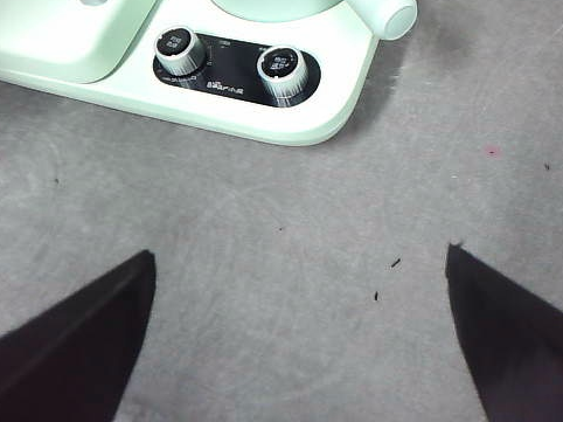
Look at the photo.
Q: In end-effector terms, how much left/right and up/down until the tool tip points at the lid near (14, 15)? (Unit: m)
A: Left by 0.226 m, then up by 0.012 m
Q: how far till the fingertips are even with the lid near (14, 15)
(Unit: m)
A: About 0.322 m
